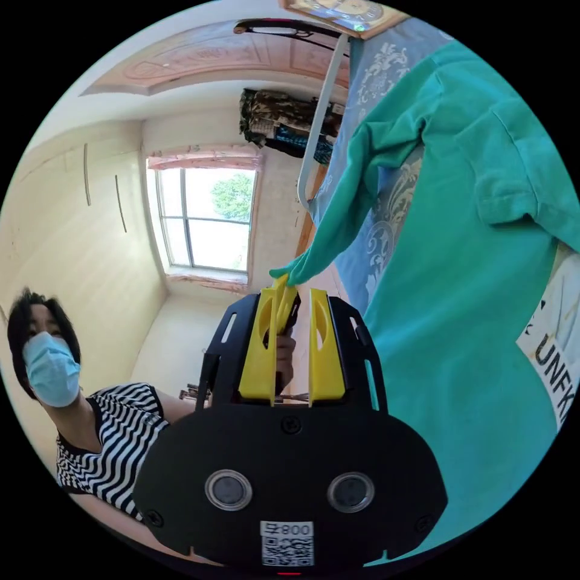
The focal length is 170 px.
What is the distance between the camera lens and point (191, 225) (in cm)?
276.2

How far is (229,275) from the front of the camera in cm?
346.4

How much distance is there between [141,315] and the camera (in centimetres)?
250.7

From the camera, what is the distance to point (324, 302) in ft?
0.34

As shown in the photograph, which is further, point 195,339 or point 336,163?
point 195,339

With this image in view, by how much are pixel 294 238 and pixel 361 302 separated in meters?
2.71

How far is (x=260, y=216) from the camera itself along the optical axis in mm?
2522

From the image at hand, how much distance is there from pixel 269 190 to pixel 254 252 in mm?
1172

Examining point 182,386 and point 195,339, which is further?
point 195,339

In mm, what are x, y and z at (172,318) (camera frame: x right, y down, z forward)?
(-2629, 509, 3151)

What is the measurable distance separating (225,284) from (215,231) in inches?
43.35

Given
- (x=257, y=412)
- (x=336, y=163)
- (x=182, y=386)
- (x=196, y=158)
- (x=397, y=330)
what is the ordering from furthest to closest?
(x=182, y=386), (x=196, y=158), (x=336, y=163), (x=397, y=330), (x=257, y=412)

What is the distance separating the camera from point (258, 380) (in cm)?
6.3

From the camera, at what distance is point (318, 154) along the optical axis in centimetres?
150.7

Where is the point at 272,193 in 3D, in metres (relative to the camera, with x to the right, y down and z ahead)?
(-0.287, -1.516, 2.248)

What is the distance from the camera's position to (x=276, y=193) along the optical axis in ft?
7.35

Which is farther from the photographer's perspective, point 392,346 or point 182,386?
point 182,386

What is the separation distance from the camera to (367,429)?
0.04 meters

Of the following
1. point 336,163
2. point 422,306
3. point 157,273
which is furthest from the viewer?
point 157,273

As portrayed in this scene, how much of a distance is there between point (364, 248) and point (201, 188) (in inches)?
122.25

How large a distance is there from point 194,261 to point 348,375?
4.03 meters

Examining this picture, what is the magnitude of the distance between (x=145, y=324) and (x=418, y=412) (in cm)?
402.4

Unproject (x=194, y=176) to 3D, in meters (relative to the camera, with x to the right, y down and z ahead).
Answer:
(-1.615, -1.967, 2.102)
